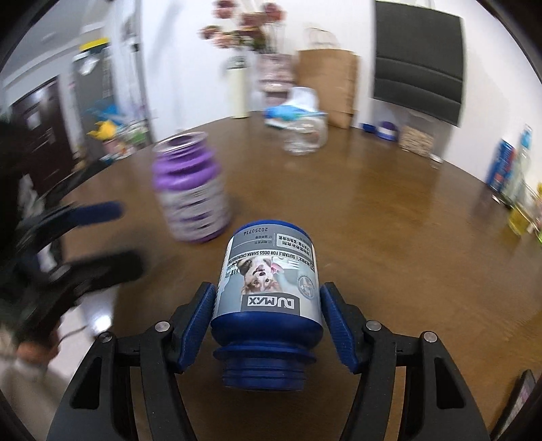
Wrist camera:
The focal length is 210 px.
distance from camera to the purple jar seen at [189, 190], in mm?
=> Roughly 165 mm.
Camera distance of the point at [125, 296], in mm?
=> The camera is 155 mm from the point at [125, 296].
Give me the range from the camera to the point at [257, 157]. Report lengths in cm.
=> I'd say 36.8 cm.
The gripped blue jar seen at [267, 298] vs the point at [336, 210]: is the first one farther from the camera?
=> nope
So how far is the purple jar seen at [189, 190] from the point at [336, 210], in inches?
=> Best guess: 6.6 in.
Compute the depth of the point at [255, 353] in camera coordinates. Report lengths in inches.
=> About 3.1 in from the camera.
